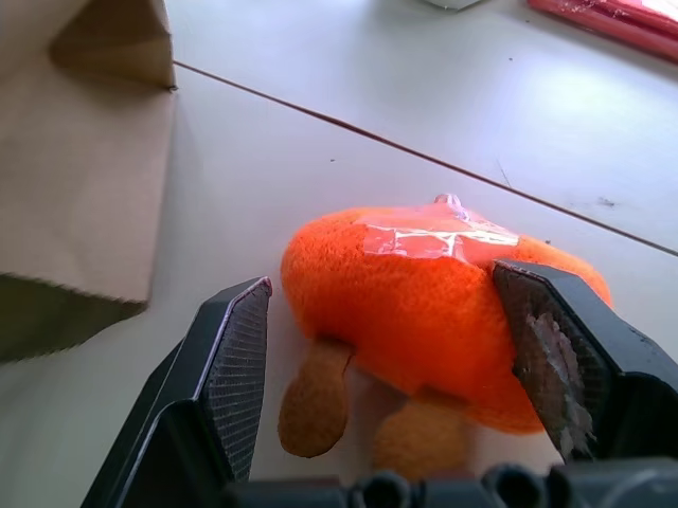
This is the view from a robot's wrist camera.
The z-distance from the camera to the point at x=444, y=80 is 24 cm.
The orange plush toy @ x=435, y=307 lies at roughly 10 cm from the camera.
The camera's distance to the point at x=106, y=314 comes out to 13 cm.
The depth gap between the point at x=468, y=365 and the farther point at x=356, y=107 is 12 cm.
